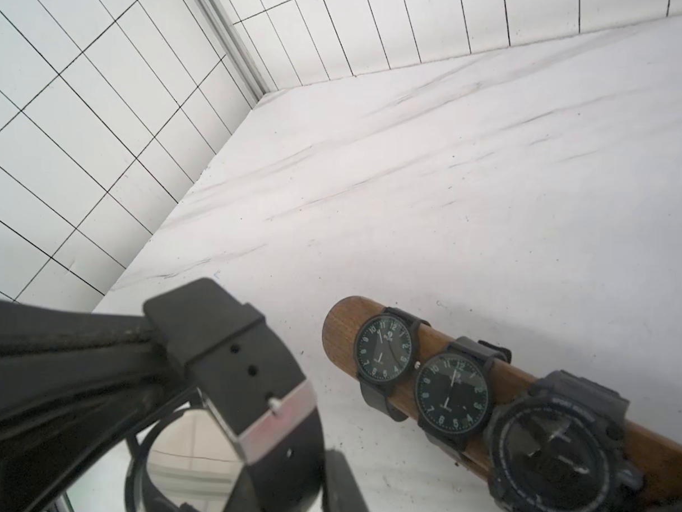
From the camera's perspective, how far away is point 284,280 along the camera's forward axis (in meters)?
0.452

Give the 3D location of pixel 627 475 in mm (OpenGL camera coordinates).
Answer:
(106, -77, -156)

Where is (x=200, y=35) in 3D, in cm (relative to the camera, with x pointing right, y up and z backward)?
(-29.2, 42.3, -74.7)

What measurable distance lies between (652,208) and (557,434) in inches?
9.05

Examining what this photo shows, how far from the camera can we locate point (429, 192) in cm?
43.2

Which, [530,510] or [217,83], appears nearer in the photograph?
[530,510]

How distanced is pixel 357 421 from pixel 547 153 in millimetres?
299

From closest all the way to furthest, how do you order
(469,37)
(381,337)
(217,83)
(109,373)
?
(109,373), (381,337), (469,37), (217,83)

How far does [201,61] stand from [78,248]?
0.427 m

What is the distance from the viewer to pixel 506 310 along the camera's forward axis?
0.317 meters

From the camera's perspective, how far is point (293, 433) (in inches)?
3.22

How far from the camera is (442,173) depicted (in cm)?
44.1

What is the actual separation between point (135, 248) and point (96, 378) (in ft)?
2.376

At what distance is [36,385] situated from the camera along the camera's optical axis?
72 millimetres

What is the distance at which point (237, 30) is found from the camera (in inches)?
29.88

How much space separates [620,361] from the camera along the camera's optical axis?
267 millimetres

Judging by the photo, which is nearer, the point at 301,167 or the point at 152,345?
the point at 152,345
